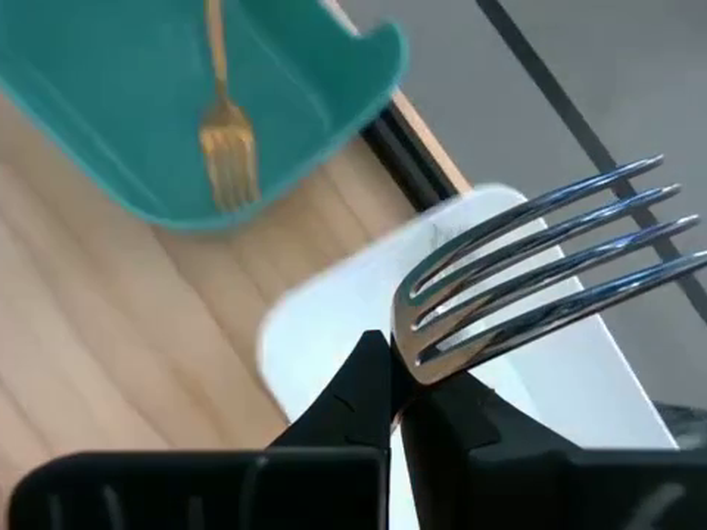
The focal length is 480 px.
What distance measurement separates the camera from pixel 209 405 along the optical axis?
23.7 centimetres

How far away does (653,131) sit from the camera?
57.78 inches

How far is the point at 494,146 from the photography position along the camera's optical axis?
1.296m

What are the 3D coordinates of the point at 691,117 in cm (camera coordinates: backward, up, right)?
(-152.6, 47.7, 108.9)

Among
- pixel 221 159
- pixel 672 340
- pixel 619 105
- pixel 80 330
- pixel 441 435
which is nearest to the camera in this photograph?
pixel 441 435

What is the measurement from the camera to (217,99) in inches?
10.36

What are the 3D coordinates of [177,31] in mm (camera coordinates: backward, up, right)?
(-267, 131, -99)

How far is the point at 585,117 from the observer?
4.608ft

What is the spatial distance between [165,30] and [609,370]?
0.290 m

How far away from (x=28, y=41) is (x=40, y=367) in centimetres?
16.7

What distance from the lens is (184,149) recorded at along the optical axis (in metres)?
0.256

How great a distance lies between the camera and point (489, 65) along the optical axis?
1.343 m

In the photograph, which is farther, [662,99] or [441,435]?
[662,99]

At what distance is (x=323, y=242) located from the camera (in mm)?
269

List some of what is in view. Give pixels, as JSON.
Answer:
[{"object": "tines", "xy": [548, 273]}]

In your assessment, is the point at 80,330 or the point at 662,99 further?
the point at 662,99

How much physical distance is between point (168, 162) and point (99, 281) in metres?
0.071

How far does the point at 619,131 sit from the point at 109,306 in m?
1.567
